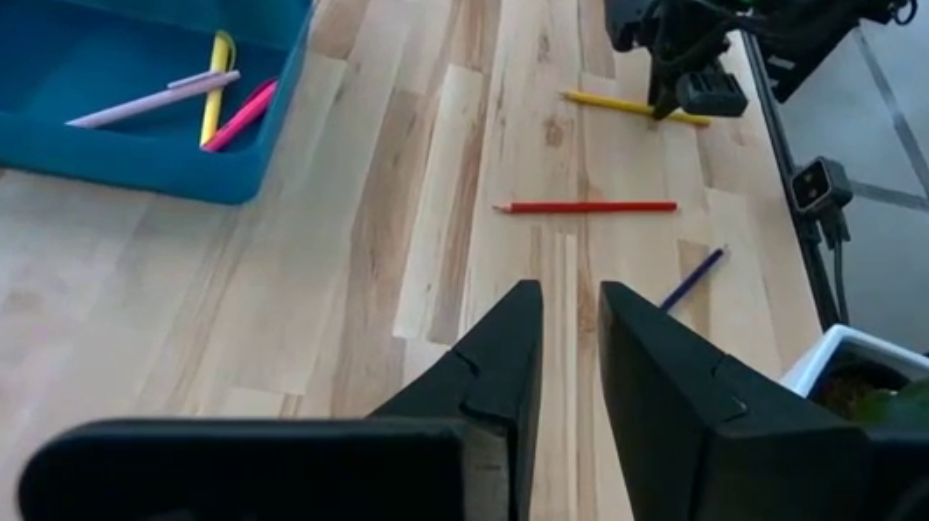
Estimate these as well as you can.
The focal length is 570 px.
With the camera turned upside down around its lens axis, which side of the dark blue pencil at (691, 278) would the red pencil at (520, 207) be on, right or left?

right

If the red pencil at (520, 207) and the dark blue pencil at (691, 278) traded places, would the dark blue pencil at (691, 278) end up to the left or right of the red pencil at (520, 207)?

left

